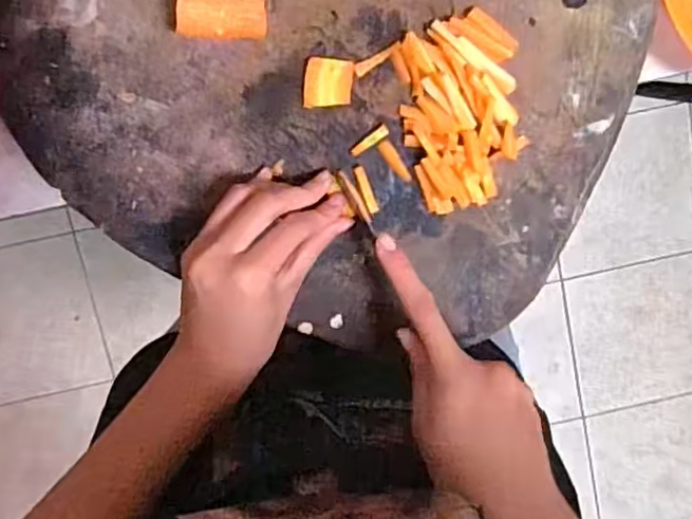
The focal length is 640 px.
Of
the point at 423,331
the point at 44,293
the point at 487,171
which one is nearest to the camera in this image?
the point at 423,331

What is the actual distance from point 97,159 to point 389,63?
174 mm

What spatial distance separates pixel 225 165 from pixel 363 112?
8.5cm

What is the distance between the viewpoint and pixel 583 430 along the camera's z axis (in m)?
1.365

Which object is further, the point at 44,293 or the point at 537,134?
the point at 44,293

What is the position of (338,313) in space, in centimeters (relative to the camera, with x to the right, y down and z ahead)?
(-0.5, 3.1, 38.9)

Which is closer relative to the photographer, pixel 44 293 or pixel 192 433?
pixel 192 433

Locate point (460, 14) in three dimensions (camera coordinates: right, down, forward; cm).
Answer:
(6.3, -13.8, 35.0)

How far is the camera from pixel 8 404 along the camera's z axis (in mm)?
1249

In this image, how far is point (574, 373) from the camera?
4.382 ft

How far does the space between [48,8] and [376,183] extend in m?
0.205

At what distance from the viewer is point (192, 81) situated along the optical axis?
35.3 centimetres

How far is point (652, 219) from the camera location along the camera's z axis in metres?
1.277

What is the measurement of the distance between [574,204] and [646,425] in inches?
46.13

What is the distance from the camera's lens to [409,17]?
0.352 metres

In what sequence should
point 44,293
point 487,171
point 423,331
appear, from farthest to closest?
point 44,293 > point 487,171 > point 423,331

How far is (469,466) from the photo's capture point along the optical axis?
1.058 feet

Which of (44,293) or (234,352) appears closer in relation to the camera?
(234,352)

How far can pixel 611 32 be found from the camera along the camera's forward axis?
362mm

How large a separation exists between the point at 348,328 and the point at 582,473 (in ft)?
3.811

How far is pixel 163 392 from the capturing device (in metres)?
0.352

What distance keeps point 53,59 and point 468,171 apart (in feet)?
0.785

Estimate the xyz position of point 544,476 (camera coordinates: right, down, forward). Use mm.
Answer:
(99, 107, 337)
